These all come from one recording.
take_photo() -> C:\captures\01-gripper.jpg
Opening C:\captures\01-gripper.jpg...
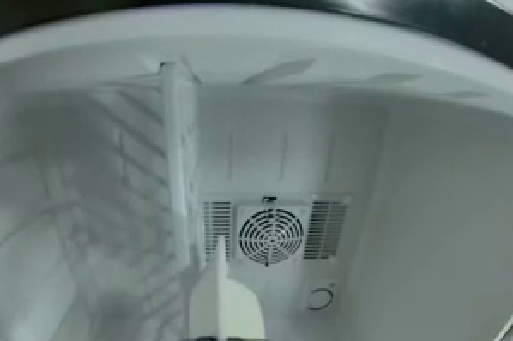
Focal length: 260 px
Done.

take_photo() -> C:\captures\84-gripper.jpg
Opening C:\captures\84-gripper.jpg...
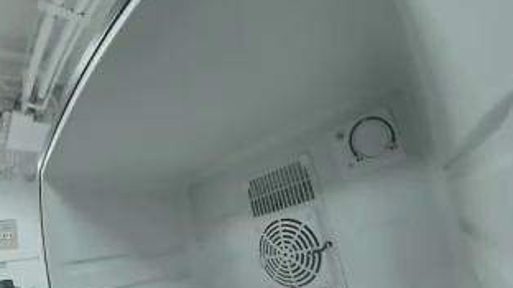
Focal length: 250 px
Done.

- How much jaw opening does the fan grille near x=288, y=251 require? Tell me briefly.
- About 3.2 inches.
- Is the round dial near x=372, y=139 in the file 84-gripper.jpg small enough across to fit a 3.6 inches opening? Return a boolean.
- True
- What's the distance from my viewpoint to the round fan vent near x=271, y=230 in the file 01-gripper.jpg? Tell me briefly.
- It's 12.1 inches away.
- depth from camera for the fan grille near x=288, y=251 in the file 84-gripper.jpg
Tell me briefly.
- 10.6 inches.
